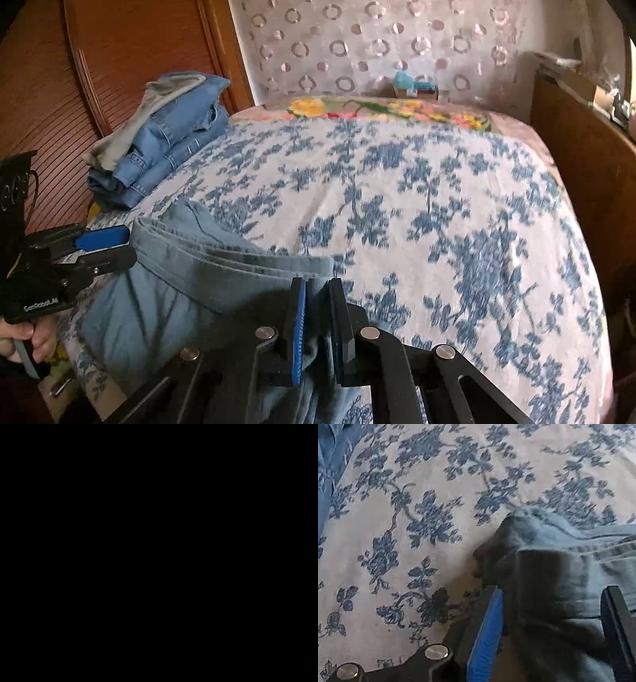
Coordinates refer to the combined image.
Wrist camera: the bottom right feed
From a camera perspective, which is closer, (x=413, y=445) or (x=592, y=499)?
(x=592, y=499)

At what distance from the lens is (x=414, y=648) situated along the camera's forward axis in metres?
0.160

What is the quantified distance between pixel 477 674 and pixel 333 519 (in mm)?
200

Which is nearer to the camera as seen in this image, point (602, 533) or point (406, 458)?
point (602, 533)

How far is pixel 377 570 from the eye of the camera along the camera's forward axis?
0.646 feet

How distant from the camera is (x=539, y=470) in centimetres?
24.6

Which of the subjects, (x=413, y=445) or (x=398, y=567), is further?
(x=413, y=445)

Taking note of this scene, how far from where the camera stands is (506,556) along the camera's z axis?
0.538 ft

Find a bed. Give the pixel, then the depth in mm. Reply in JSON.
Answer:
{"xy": [559, 445], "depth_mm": 269}

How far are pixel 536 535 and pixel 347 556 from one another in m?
0.133

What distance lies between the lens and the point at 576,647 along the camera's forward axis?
0.129 m

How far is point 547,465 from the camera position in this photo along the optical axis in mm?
250

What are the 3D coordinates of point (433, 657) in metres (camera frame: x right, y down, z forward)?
(-0.013, 0.029, 0.082)

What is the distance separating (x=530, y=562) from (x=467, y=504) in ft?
0.327

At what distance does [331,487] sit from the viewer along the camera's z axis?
0.234 m

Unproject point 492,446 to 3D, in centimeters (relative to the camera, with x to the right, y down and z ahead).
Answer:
(1.2, -9.9, 27.6)

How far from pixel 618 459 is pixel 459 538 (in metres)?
0.161

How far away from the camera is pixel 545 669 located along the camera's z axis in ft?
0.424
